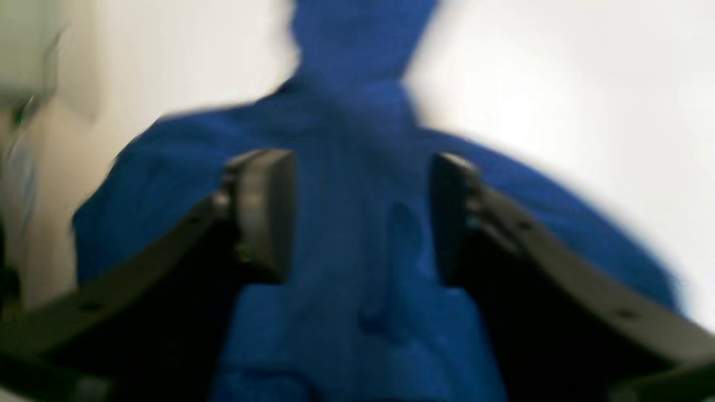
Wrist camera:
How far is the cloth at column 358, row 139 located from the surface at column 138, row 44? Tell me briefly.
Approximately 325 mm.
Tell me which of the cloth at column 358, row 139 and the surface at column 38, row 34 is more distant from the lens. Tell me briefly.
Farther: the surface at column 38, row 34
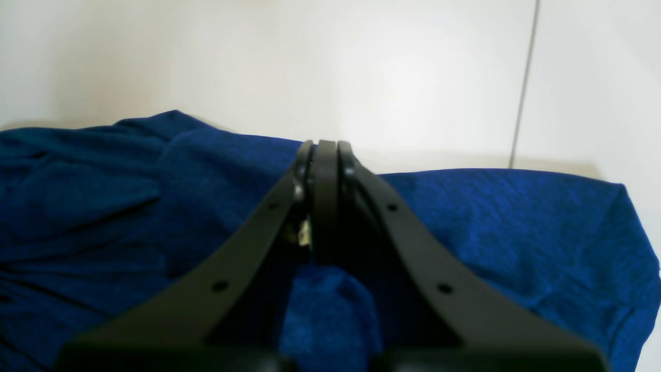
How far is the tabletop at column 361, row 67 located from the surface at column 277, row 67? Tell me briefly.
Approximately 49 mm.
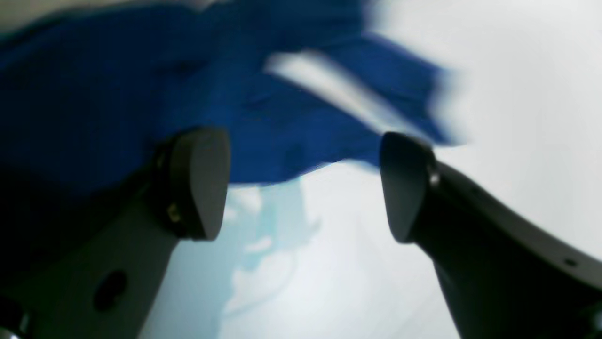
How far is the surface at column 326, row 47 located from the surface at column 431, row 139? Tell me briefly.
Approximately 125 mm.
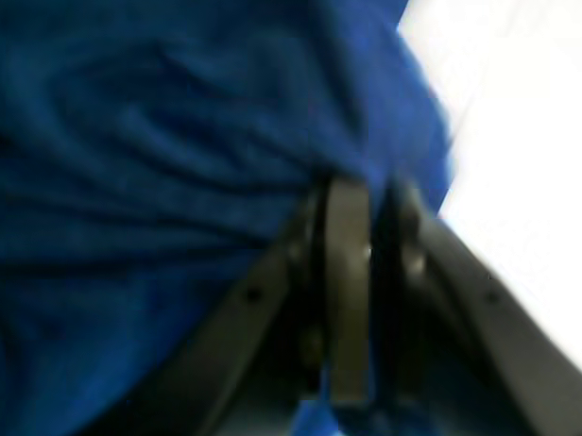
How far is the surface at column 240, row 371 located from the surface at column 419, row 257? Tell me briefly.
Approximately 39 mm.
